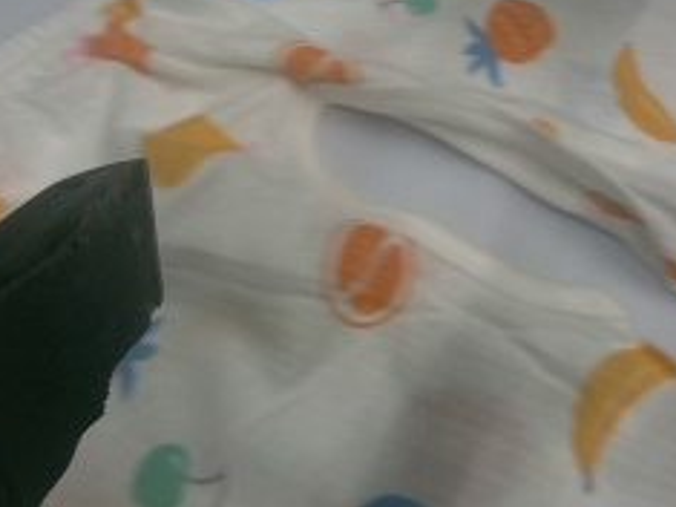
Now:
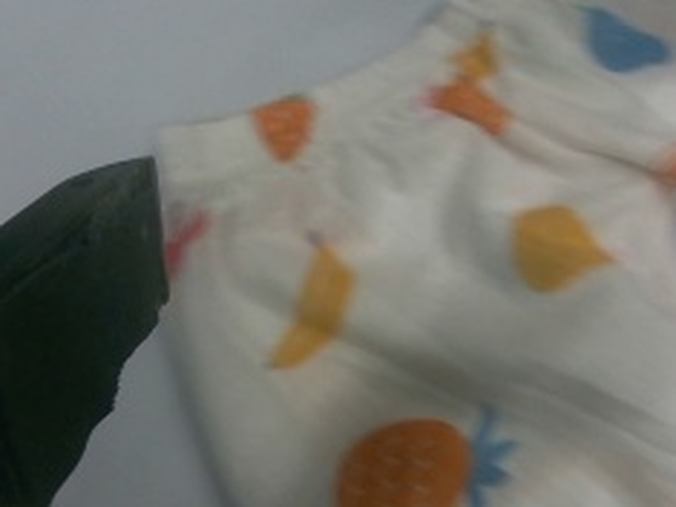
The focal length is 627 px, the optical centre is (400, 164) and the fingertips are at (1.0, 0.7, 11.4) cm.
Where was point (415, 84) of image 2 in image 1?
[68, 38]
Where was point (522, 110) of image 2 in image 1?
[158, 42]
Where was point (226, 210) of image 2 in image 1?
out of view
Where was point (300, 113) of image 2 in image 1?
out of view
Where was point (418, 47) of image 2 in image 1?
[74, 7]
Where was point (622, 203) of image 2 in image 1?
[256, 102]
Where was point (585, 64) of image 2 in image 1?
out of view
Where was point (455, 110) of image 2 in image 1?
[105, 54]
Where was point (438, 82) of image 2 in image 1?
[90, 32]
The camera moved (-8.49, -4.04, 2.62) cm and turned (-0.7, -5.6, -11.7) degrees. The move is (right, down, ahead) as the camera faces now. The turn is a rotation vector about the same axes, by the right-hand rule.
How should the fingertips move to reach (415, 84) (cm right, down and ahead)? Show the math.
Match in image 1: (68, 38)
Lens distortion: small
Corrected for the turn = (68, 38) rotated by (0.7, 5.6, 11.7) degrees = (173, -21)
Parallax in x = 173 − 415 = -242 px
Pixels from centre = 173 − 400 = -227 px
Depth = (focal length × move right − pixels from centre × move ahead) / parallax = (627 × (-8.49) − (-227) × 2.62) / (-242) = (-5323.23 − (-594.74)) / (-242) = -4728.49 / (-242) = 19.5 cm
Right of the camera = (x − centre x) × depth / focal length = (415 − 400) × 19.5 / 627 = 0.5 cm
Down from the camera = (y − centre y) × depth / focal length = (84 − 164) × 19.5 / 627 = -2.5 cm
From the fingertips = (right, down, depth) − fingertips = (0.5, -2.5, 19.5) − (1.0, 0.7, 11.4) = (-0.5, -3.2, 8.1) cm
Between the fingers? no
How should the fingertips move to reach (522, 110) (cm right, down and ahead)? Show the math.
Match in image 1: (158, 42)
Lens distortion: small
Corrected for the turn = (158, 42) rotated by (0.7, 5.6, 11.7) degrees = (254, -1)
Parallax in x = 254 − 522 = -268 px
Pixels from centre = 254 − 400 = -146 px
Depth = (focal length × move right − pixels from centre × move ahead) / parallax = (627 × (-8.49) − (-146) × 2.62) / (-268) = (-5323.23 − (-382.52)) / (-268) = -4940.71 / (-268) = 18.4 cm
Right of the camera = (x − centre x) × depth / focal length = (522 − 400) × 18.4 / 627 = 3.6 cm
Down from the camera = (y − centre y) × depth / focal length = (110 − 164) × 18.4 / 627 = -1.6 cm
From the fingertips = (right, down, depth) − fingertips = (3.6, -1.6, 18.4) − (1.0, 0.7, 11.4) = (2.6, -2.3, 7.0) cm
Between the fingers? no
